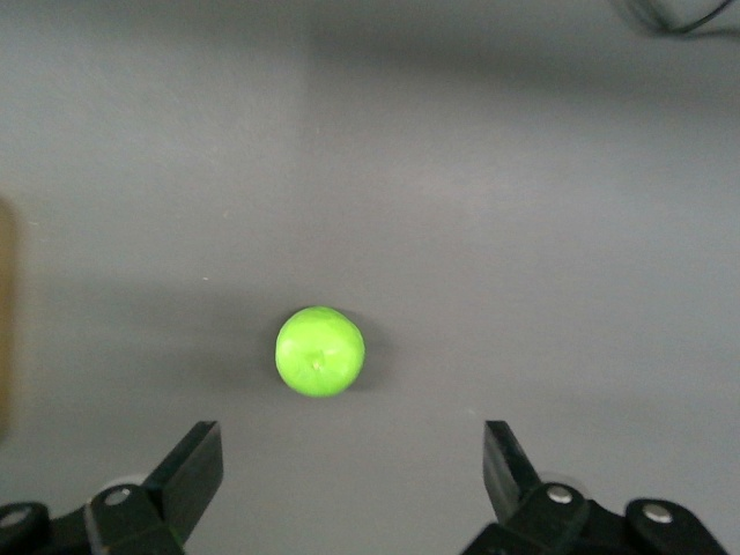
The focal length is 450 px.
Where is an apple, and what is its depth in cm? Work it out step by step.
Pixel: (320, 350)
Opposite edges: (278, 331), (360, 372)
Apparent span = √((360 - 278)² + (372 - 331)²) = 92 px
True span ≈ 7.8 cm
Depth = focal length × true span / apparent span = 450 × 7.8 / 92 = 38.2 cm
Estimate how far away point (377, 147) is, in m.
0.407
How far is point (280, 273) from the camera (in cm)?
42.3
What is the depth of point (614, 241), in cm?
42.4
